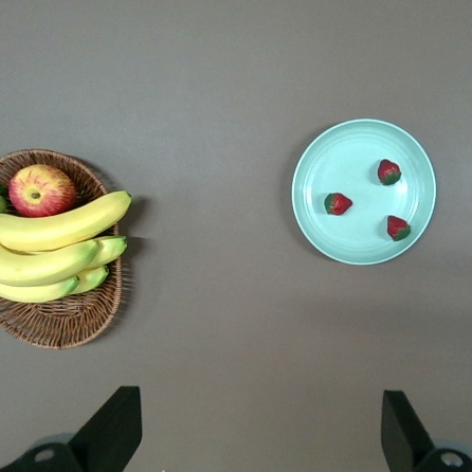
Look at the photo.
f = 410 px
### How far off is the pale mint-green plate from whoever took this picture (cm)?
Around 57.3 centimetres

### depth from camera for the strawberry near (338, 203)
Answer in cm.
Around 55.7 centimetres

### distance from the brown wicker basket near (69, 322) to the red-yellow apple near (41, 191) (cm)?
Around 19.9 centimetres

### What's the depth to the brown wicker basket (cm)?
Around 59.9 centimetres

